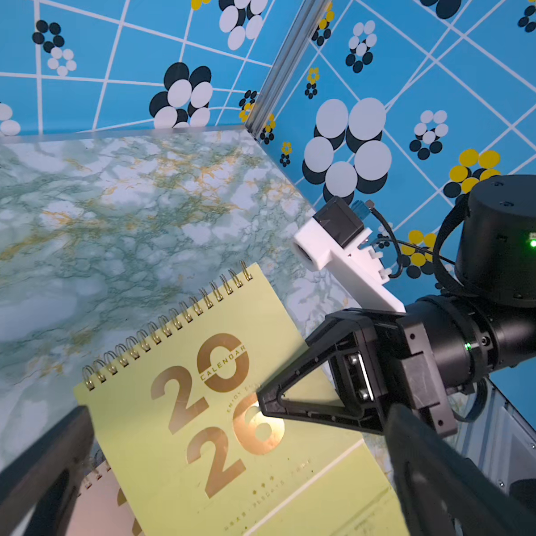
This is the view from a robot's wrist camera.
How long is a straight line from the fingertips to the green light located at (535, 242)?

Close to 18.8 centimeters.

